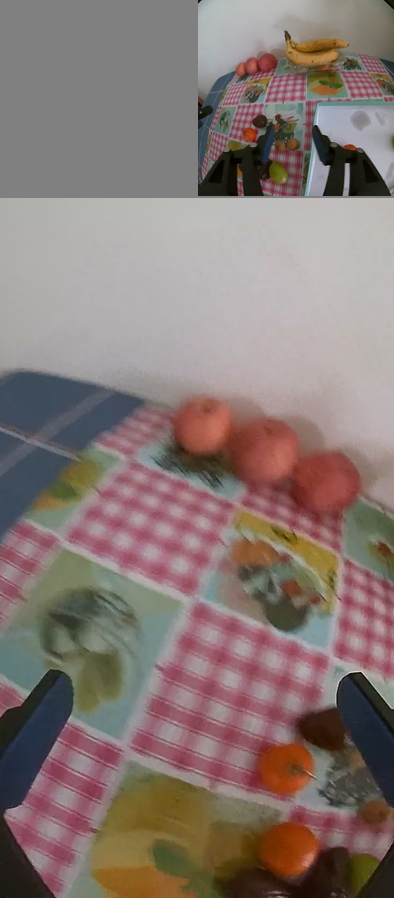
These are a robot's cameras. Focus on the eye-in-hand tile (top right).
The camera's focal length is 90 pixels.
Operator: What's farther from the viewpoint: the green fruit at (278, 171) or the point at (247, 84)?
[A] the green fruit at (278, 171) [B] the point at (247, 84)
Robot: B
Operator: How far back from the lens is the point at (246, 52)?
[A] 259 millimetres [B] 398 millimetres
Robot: B
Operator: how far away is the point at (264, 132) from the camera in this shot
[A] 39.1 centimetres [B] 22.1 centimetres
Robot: B
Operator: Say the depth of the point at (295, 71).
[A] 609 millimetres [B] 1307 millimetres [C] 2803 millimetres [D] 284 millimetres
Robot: D
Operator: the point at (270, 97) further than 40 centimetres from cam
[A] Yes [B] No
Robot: B
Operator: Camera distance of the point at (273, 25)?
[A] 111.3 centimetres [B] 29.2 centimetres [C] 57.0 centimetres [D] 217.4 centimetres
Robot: B
